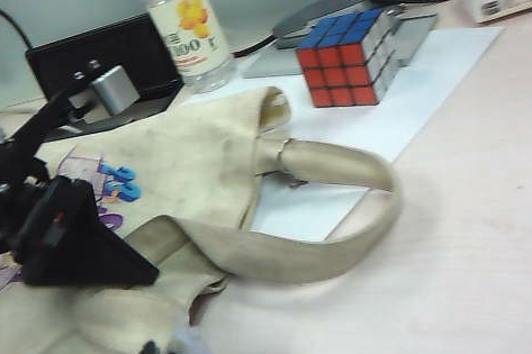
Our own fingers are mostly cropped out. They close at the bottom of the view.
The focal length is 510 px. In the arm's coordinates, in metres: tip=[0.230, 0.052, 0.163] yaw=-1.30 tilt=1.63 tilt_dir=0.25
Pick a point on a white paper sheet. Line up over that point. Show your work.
White paper sheet: at (306, 212)
Spot straight below the gripper: below the image
Gap right in the image: about 0.018 m
Gap up in the image: about 0.209 m
Image right, in the arm's axes = (cos(yaw), sin(yaw)) = (cos(-1.30), sin(-1.30)) = (0.267, -0.964)
Image up, in the arm's axes = (-sin(yaw), cos(yaw)) = (0.964, 0.267)
Move = gap right * image right + gap up * image up = 0.018 * (0.267, -0.964) + 0.209 * (0.964, 0.267) = (0.206, 0.038) m
New position = tip + move = (0.230, 0.052) + (0.206, 0.038) = (0.436, 0.090) m
Length of the move = sqrt(0.206^2 + 0.038^2) = 0.209 m
Already lined up (within 0.02 m)? 0.209 >= 0.02, so no
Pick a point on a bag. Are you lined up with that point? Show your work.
Bag: at (1, 348)
Spot straight below the gripper: below the image
Gap right in the image: about -0.183 m
Gap up in the image: about 0.153 m
Image right, in the arm's axes = (cos(yaw), sin(yaw)) = (cos(-1.30), sin(-1.30)) = (0.267, -0.964)
Image up, in the arm's axes = (-sin(yaw), cos(yaw)) = (0.964, 0.267)
Move = gap right * image right + gap up * image up = -0.183 * (0.267, -0.964) + 0.153 * (0.964, 0.267) = (0.099, 0.217) m
New position = tip + move = (0.230, 0.052) + (0.099, 0.217) = (0.329, 0.269) m
Length of the move = sqrt(0.099^2 + 0.217^2) = 0.239 m
Lined up (within 0.02 m)? 0.239 >= 0.02, so no
